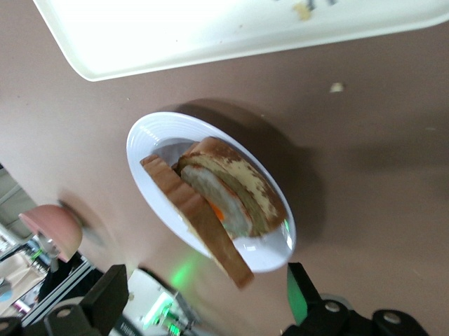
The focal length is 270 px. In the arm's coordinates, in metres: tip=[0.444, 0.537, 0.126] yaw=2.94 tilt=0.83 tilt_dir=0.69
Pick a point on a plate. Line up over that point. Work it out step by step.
Plate: at (140, 140)
Spot straight below the gripper: (269, 187)
Error right in the image ≈ -0.160 m
Error up in the image ≈ -0.021 m (measured in the arm's xy plane; from this camera angle, the point appears above the landing spot)
Image right, in the arm's axes = (cos(yaw), sin(yaw)) = (cos(2.94), sin(2.94)) = (-0.980, 0.200)
Image up, in the arm's axes = (-sin(yaw), cos(yaw)) = (-0.200, -0.980)
Move = error right × image right + error up × image up = -0.160 × (-0.980, 0.200) + (-0.021) × (-0.200, -0.980) = (0.161, -0.011) m
Target = tip + move = (0.444, 0.537) + (0.161, -0.011) = (0.605, 0.526) m
Distance to move = √(0.161² + (-0.011)²) = 0.161 m
Lined up before moving (within 0.02 m)? 0.161 ≥ 0.02, so no
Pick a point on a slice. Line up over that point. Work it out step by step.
Slice: at (203, 224)
Spot straight below the gripper: (269, 187)
Error right in the image ≈ -0.032 m
Error up in the image ≈ -0.021 m
Image right, in the arm's axes = (cos(yaw), sin(yaw)) = (cos(2.94), sin(2.94)) = (-0.980, 0.200)
Image up, in the arm's axes = (-sin(yaw), cos(yaw)) = (-0.200, -0.980)
Move = error right × image right + error up × image up = -0.032 × (-0.980, 0.200) + (-0.021) × (-0.200, -0.980) = (0.036, 0.014) m
Target = tip + move = (0.444, 0.537) + (0.036, 0.014) = (0.480, 0.551) m
Distance to move = √(0.036² + 0.014²) = 0.039 m
Lined up before moving (within 0.02 m)? 0.039 ≥ 0.02, so no
